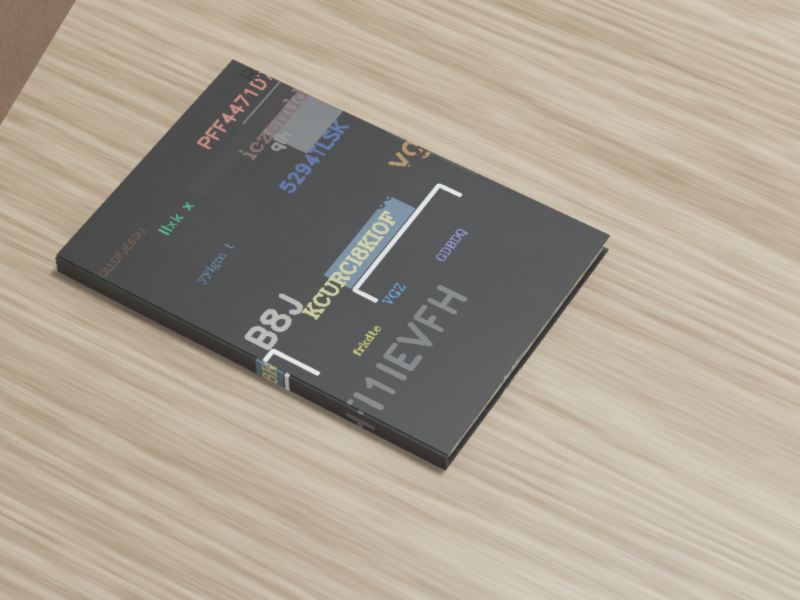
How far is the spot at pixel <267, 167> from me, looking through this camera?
42.1in.
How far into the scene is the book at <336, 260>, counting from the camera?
40.9in.
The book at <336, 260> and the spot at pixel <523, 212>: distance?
3.1in.
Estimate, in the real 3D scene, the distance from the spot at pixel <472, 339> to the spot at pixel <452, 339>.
0.3in.
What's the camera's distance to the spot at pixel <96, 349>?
40.4in.
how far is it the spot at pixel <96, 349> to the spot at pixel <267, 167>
4.3in.
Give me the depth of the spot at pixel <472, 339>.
39.9in.
